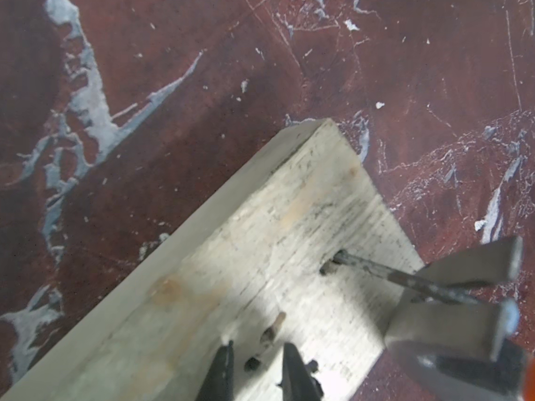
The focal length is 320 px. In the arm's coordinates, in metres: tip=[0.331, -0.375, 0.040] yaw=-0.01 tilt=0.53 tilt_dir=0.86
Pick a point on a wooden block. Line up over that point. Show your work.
Wooden block: at (195, 311)
Going straight down, the gripper lands at: (248, 345)
Offset right in the image ≈ -0.016 m
Offset up in the image ≈ 0.013 m
Image right, in the arm's axes = (cos(yaw), sin(yaw)) = (cos(-0.01), sin(-0.01)) = (1.000, -0.010)
Image up, in the arm's axes = (-sin(yaw), cos(yaw)) = (0.010, 1.000)
Move = offset right × image right + offset up × image up = -0.016 × (1.000, -0.010) + 0.013 × (0.010, 1.000) = (-0.016, 0.013) m
Goal = tip + move = (0.331, -0.375) + (-0.016, 0.013) = (0.315, -0.362) m
Length of the move = √((-0.016)² + 0.013²) = 0.021 m
Already lined up (within 0.02 m)? 0.021 ≥ 0.02, so no
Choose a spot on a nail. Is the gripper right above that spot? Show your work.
Nail: at (376, 272)
Going straight down, the gripper lands at: (248, 345)
Offset right in the image ≈ 0.043 m
Offset up in the image ≈ 0.019 m
Image right, in the arm's axes = (cos(yaw), sin(yaw)) = (cos(-0.01), sin(-0.01)) = (1.000, -0.010)
Image up, in the arm's axes = (-sin(yaw), cos(yaw)) = (0.010, 1.000)
Move = offset right × image right + offset up × image up = 0.043 × (1.000, -0.010) + 0.019 × (0.010, 1.000) = (0.043, 0.019) m
Goal = tip + move = (0.331, -0.375) + (0.043, 0.019) = (0.374, -0.356) m
Length of the move = √(0.043² + 0.019²) = 0.047 m
Lined up (within 0.02 m)? 0.047 ≥ 0.02, so no
